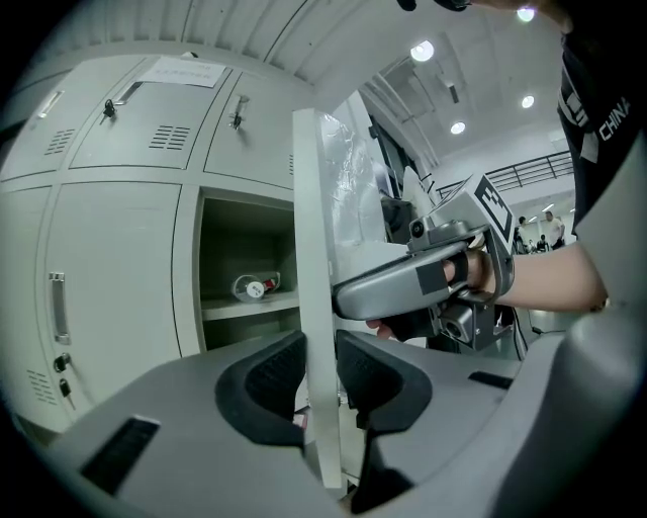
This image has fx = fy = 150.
Guess how far the open door @ 311,224 is from the lens. Report lengths in millimetres. Answer in JSON. Answer: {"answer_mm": 104}
Guess how far the point at 311,153 is from the lens. Report lengths in millimetres. Answer in JSON. Answer: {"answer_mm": 108}
Guess how far the point at 209,248 is from the lens. Report lengths in millimetres. Answer in JSON. Answer: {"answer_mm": 490}
Guess how far the point at 291,288 is from the lens. Report lengths in millimetres. Answer in JSON. Answer: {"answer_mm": 544}
Guess how far the point at 324,251 is from the lens. Report lengths in millimetres. Answer in JSON. Answer: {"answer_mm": 102}
Guess how far the point at 381,136 is from the lens. Report lengths in millimetres. Answer in JSON. Answer: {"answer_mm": 3177}
